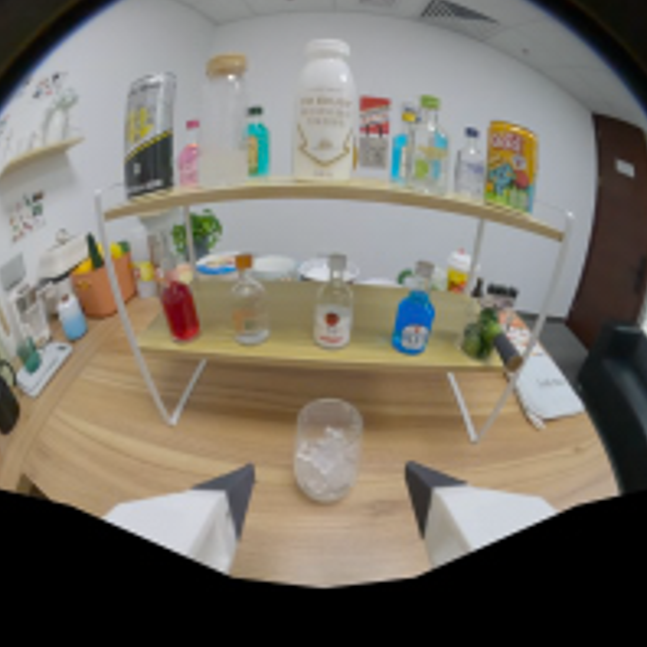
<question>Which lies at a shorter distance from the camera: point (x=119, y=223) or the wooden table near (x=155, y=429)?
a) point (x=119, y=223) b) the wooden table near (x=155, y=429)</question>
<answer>b</answer>
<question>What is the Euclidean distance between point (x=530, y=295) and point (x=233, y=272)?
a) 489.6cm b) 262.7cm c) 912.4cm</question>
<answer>b</answer>
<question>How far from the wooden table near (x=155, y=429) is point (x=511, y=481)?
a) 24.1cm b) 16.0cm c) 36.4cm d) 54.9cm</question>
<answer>d</answer>
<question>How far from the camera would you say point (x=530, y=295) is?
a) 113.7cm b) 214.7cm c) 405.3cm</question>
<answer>b</answer>
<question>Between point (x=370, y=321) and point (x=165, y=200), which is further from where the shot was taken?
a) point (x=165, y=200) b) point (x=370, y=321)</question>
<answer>b</answer>
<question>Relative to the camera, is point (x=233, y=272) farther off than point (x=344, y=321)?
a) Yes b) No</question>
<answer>a</answer>
